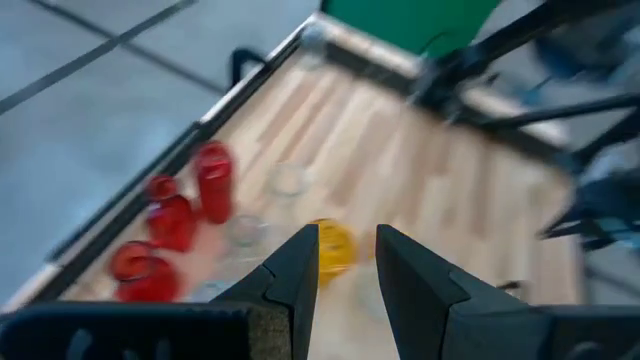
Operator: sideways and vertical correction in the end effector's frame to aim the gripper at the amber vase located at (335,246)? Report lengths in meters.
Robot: 0.004 m to the right and 0.141 m down
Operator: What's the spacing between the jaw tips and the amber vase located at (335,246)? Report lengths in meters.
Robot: Approx. 0.269 m
